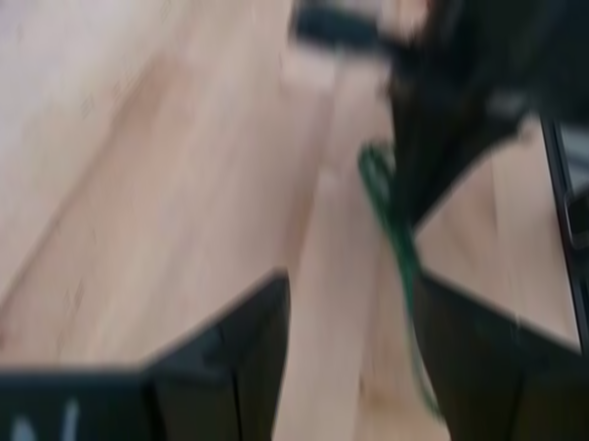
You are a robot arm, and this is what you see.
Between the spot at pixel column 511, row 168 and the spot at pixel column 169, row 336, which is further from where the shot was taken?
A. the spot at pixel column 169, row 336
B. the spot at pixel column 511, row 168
B.
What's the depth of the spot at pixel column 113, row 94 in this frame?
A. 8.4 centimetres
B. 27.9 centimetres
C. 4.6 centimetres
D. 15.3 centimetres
B.
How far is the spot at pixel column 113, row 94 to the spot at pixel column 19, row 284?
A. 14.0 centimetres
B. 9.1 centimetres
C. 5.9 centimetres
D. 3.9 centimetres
A.
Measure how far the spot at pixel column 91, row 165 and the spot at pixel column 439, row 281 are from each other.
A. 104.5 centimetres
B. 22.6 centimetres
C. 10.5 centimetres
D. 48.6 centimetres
B.
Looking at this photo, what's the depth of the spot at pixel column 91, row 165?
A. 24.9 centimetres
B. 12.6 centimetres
A.
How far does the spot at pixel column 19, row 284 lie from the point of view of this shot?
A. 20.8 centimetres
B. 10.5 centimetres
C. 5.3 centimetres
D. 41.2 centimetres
A.
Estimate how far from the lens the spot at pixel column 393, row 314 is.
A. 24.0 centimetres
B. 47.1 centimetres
A.
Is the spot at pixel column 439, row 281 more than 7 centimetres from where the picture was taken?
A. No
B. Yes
B.
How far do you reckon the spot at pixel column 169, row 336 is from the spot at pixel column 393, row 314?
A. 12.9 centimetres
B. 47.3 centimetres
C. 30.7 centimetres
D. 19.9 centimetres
A.
